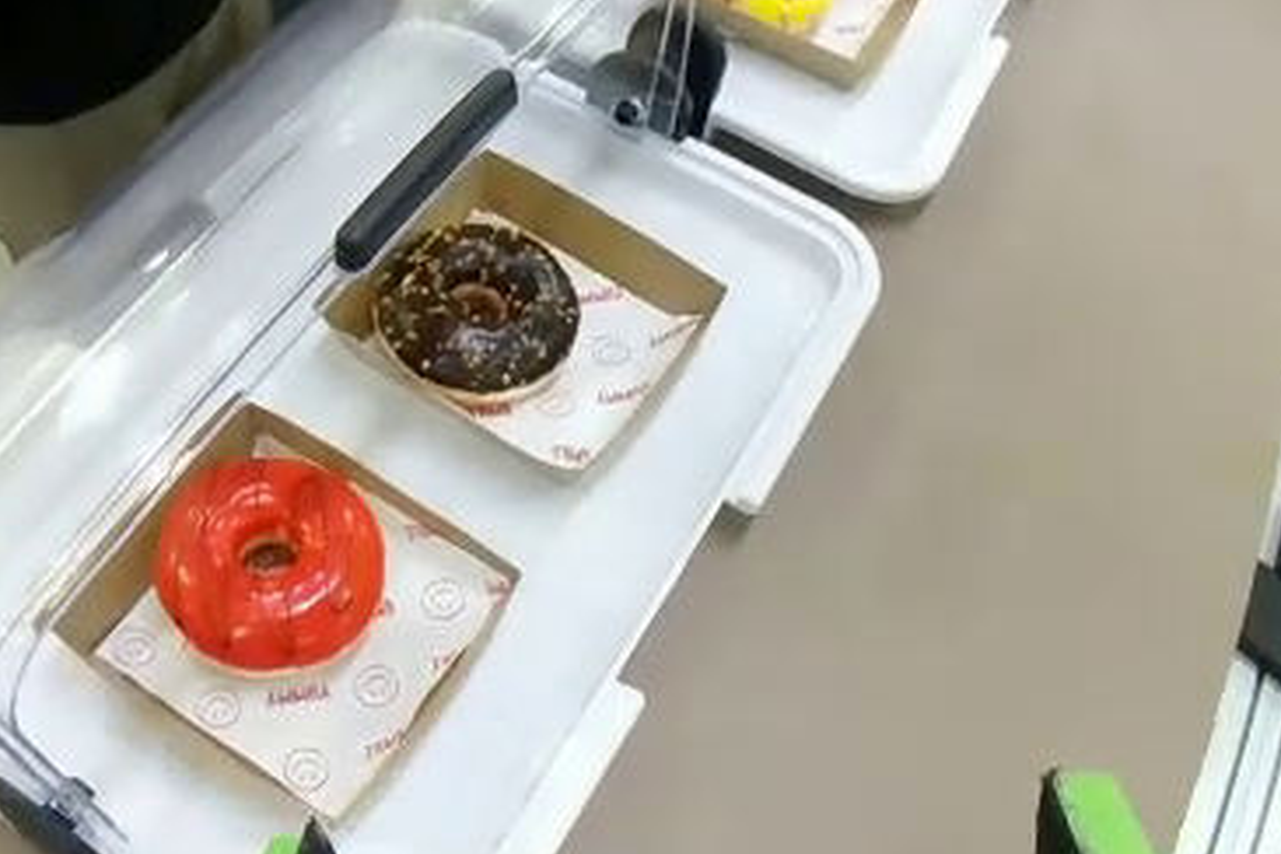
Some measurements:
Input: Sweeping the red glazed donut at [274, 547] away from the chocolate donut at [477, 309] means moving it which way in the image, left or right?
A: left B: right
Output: A: left
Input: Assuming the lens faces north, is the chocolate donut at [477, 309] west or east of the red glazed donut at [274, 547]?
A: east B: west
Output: A: east
